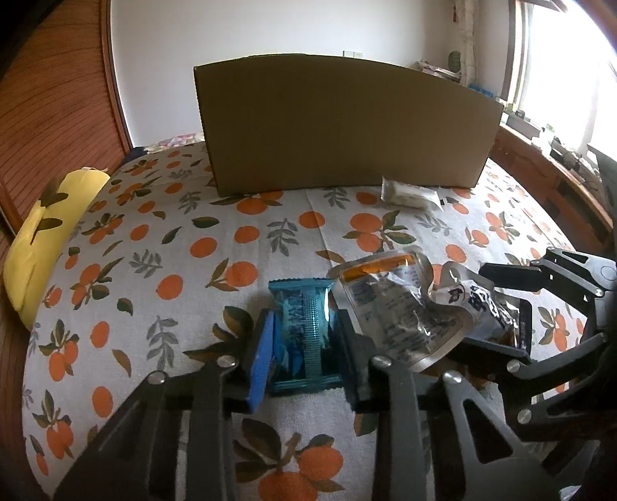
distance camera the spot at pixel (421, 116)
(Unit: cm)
16.5
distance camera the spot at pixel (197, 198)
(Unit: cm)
20.7
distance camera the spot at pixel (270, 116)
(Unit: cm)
15.4
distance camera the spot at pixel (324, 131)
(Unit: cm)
17.1
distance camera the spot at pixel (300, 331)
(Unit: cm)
11.1
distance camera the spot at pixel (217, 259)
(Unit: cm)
15.7
